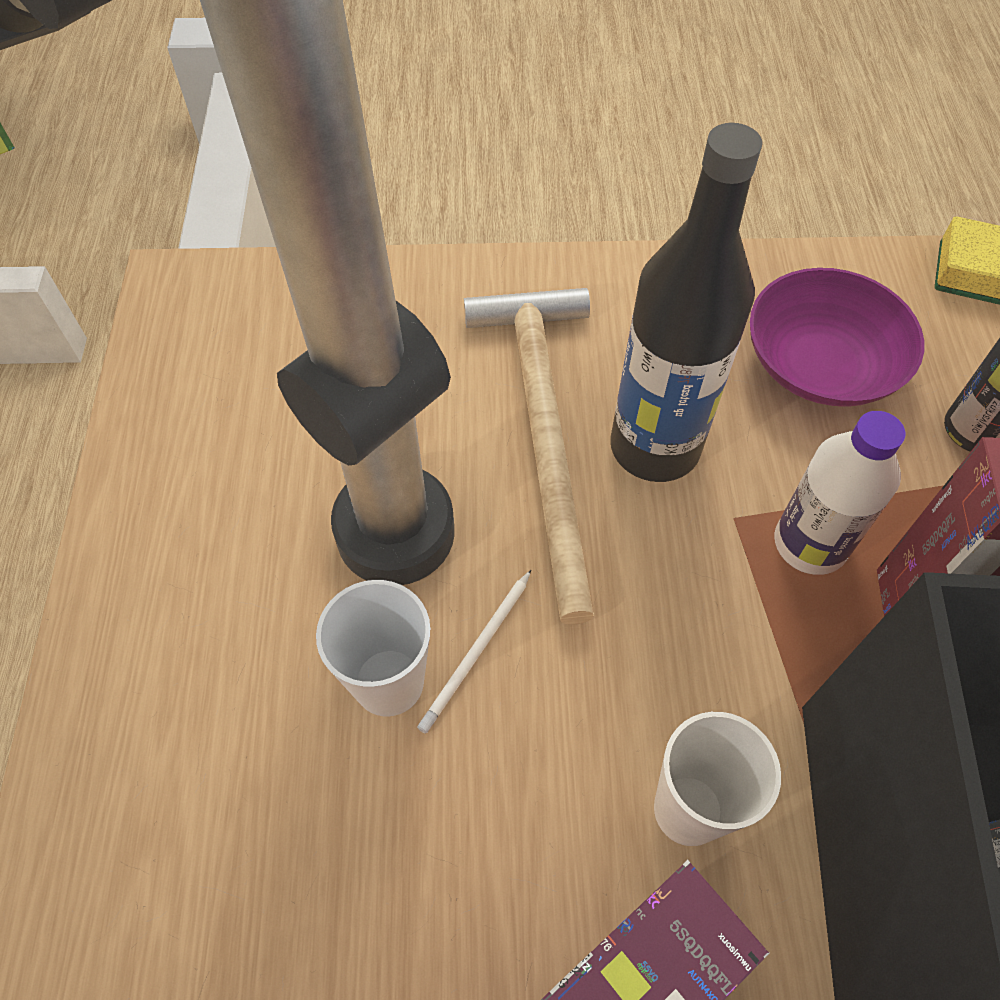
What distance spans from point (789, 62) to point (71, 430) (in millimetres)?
1863

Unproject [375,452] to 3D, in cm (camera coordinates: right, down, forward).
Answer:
(-7.8, -3.0, 58.2)

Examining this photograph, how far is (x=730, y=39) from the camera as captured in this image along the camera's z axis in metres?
2.334

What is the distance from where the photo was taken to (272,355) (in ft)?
2.696

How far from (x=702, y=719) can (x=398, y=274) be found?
514 millimetres

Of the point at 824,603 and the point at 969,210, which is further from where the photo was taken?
the point at 969,210

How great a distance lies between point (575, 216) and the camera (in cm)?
202.1

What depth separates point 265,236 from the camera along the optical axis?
1871mm

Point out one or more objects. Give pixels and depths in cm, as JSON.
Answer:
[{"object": "pen", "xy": [473, 654], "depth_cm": 67.3}, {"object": "hammer", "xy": [546, 428], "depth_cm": 75.2}]

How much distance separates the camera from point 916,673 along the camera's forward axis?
1.557 ft

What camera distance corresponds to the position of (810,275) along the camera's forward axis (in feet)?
2.689

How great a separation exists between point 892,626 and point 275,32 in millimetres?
416

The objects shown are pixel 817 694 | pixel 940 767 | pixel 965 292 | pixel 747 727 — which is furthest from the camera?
pixel 965 292

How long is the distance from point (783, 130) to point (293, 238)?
202.2 cm

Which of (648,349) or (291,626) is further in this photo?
(291,626)

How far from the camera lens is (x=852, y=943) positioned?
545mm

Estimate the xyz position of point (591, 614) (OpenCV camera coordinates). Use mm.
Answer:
(67, 83, 680)

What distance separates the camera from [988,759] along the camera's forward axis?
2.100ft
